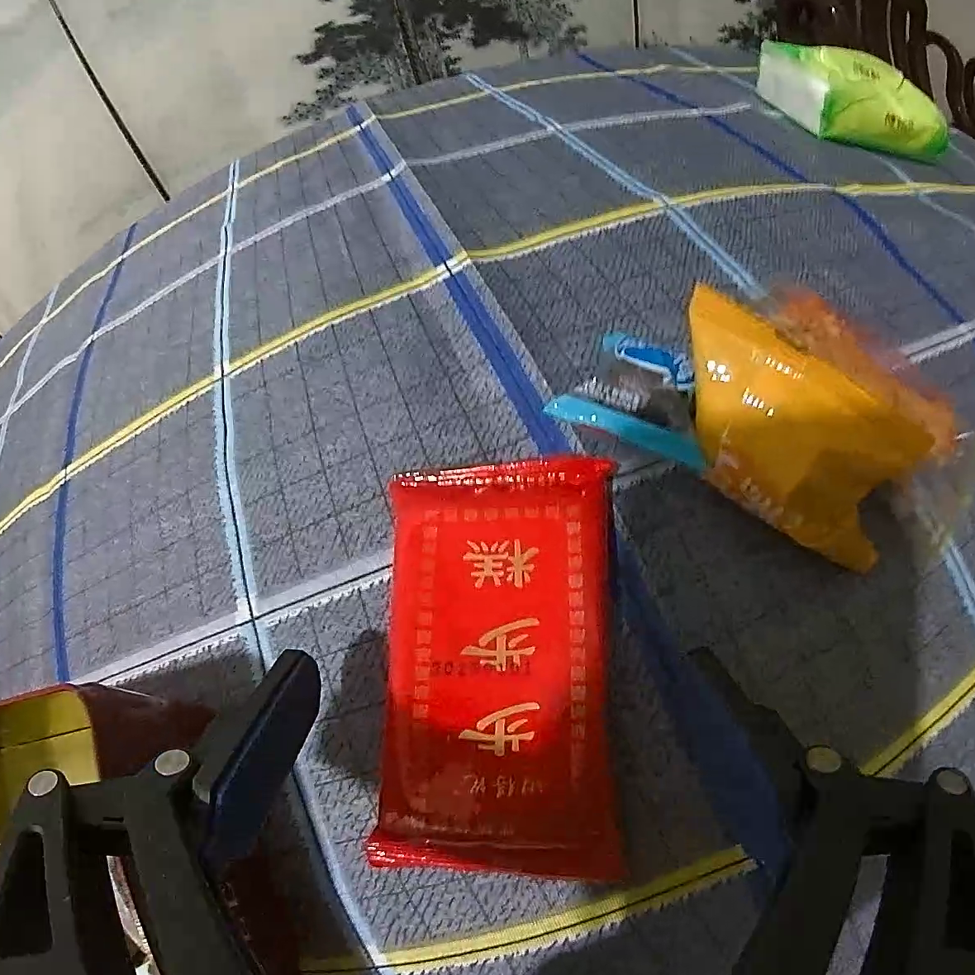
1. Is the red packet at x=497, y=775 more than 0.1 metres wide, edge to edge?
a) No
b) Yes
a
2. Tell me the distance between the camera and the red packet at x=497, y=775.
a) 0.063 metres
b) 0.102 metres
b
